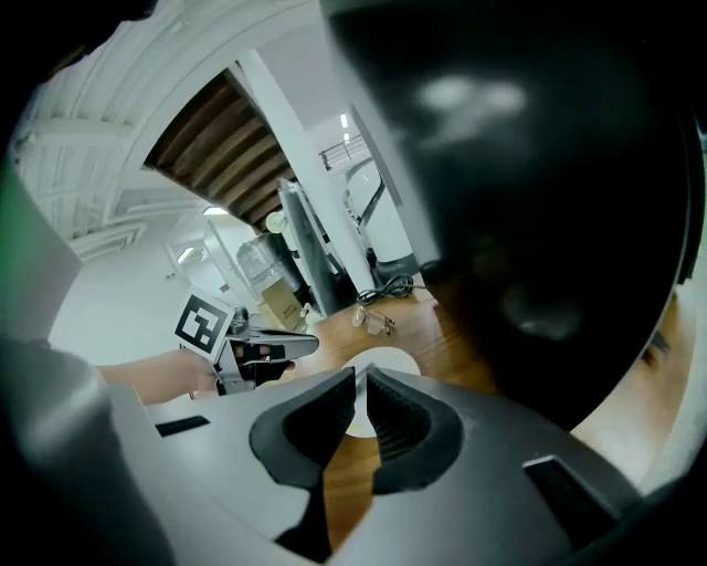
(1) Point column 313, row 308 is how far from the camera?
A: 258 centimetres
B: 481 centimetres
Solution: A: 258 centimetres
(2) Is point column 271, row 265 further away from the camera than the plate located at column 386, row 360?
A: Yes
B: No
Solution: A: Yes
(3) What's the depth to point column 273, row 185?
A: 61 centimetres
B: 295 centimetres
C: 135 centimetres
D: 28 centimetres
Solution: B: 295 centimetres
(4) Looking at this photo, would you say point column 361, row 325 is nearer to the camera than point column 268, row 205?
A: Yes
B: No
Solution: A: Yes
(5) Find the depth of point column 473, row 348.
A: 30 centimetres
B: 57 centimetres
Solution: A: 30 centimetres
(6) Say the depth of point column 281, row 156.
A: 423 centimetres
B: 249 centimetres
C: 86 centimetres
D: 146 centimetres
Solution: B: 249 centimetres
